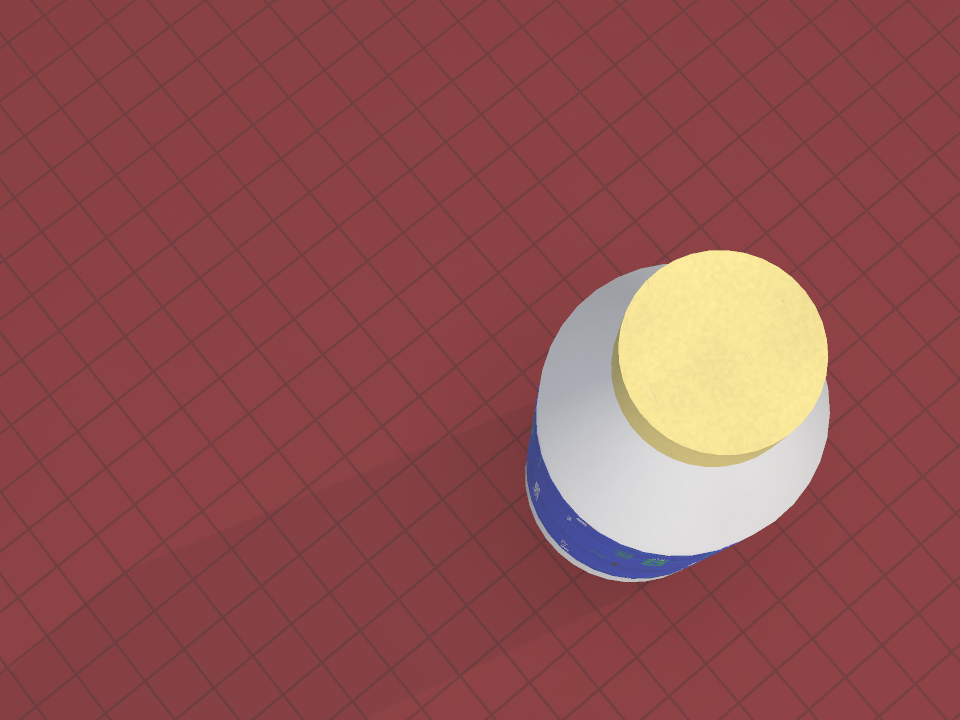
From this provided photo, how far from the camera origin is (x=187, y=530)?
0.354 m

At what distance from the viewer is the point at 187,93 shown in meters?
0.376

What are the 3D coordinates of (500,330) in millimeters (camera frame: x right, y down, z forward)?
(5, -7, 363)

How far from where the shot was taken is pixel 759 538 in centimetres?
35.3

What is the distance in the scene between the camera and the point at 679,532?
0.248 metres

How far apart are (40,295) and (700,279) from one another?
20.4cm

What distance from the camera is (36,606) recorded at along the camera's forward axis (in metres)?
0.351

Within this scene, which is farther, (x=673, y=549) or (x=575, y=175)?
(x=575, y=175)

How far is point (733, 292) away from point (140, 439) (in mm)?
187

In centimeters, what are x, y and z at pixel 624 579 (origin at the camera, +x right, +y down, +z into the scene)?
(3.3, 5.0, 34.3)

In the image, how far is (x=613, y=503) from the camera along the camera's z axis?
0.247 m

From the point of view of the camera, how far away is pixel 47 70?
37.7cm

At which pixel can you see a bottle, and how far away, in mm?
(677, 415), 213 mm

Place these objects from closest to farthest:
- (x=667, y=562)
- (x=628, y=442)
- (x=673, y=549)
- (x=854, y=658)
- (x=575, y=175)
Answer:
(x=628, y=442) < (x=673, y=549) < (x=667, y=562) < (x=854, y=658) < (x=575, y=175)

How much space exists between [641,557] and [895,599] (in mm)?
100

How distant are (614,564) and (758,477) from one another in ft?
0.250

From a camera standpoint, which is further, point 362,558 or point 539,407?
point 362,558

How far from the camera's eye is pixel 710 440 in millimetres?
212
